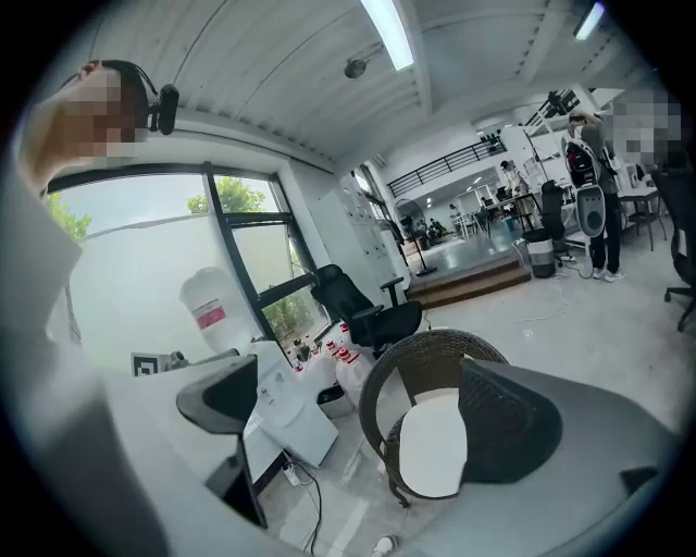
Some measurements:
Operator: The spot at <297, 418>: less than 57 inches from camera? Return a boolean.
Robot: True
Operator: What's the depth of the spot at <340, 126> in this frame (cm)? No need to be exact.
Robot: It's roughly 182 centimetres from the lens.
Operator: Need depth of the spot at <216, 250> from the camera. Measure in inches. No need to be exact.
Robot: Depth: 47 inches.
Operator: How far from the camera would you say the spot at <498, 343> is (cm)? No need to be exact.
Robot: About 104 centimetres from the camera.
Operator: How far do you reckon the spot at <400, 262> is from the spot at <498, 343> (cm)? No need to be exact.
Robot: That's roughly 196 centimetres.
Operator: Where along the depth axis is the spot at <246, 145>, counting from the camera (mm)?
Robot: The spot at <246, 145> sits about 1250 millimetres away.
